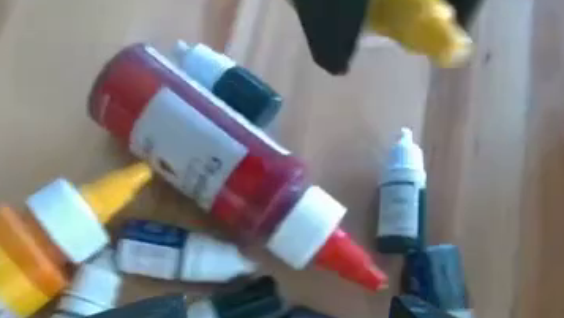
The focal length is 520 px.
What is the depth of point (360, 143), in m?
0.212
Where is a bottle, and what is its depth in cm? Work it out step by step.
Location: (214, 155)
Edge pixels: (103, 71), (382, 286)
Size in pixels = sqrt((382 - 103)^2 + (286 - 71)^2) = 352 px
Actual size ≈ 12.0 cm
Depth = focal length * actual size / size in pixels = 520 * 12.0 / 352 = 17.7 cm
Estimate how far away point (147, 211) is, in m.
0.196
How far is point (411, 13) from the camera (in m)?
0.106
